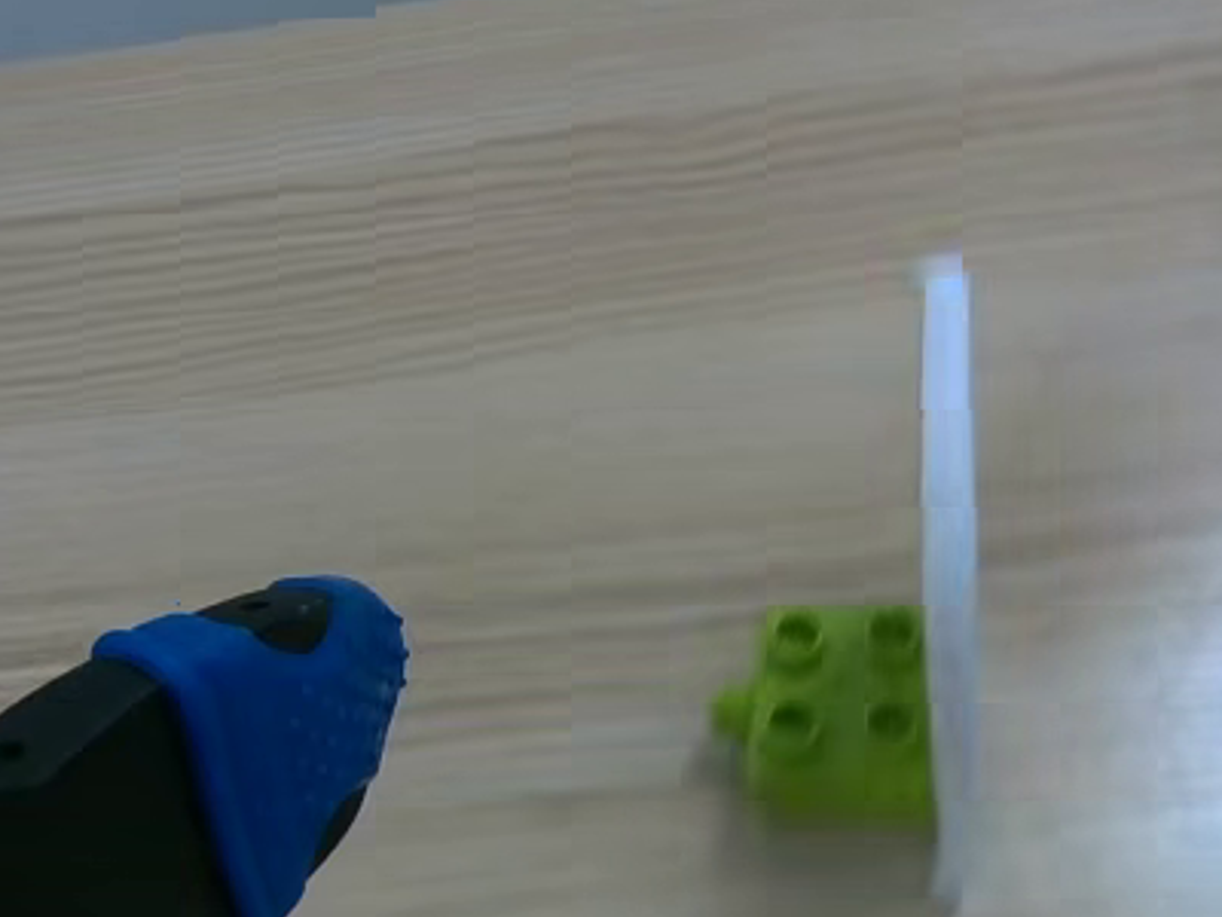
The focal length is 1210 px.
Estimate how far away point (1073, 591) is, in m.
0.231
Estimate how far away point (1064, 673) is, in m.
0.223
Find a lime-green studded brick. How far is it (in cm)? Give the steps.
Location: (832, 716)
Opposite edges: (818, 611), (827, 825)
Size in the image = sqrt((827 - 818)^2 + (825 - 611)^2) = 214 px
Actual size ≈ 3.8 cm
Distance from the camera = focal length * actual size / size in the image = 1210 * 3.8 / 214 = 21.5 cm
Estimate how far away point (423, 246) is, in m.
0.307
